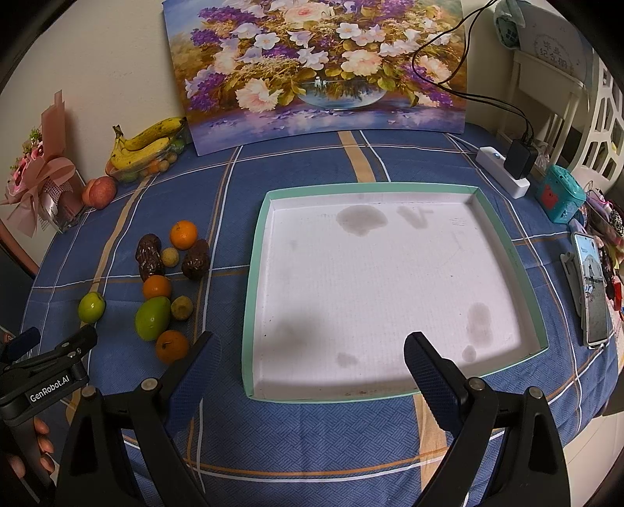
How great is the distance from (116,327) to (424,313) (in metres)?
0.364

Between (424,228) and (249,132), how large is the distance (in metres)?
0.363

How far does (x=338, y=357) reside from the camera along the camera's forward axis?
0.644 feet

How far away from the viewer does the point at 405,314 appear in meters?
0.210

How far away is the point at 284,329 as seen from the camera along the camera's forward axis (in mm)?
215

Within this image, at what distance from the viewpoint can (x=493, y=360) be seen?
17.0cm

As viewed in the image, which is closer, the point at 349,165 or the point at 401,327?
the point at 401,327

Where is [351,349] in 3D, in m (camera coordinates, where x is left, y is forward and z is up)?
(-0.036, 0.198, -0.071)

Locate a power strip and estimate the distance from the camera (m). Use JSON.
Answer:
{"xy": [503, 172], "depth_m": 0.289}

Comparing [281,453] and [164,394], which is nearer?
[164,394]

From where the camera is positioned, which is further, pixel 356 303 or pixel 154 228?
pixel 154 228

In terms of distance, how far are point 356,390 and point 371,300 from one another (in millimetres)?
85

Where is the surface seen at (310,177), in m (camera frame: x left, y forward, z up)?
(0.000, 0.326, 0.129)

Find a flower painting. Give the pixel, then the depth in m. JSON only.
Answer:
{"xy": [316, 62], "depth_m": 0.311}

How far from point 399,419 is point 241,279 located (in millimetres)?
207

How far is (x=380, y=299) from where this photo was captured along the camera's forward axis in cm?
22.1

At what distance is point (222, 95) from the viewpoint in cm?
34.1

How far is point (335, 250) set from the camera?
0.840 ft

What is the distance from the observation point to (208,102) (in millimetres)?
346
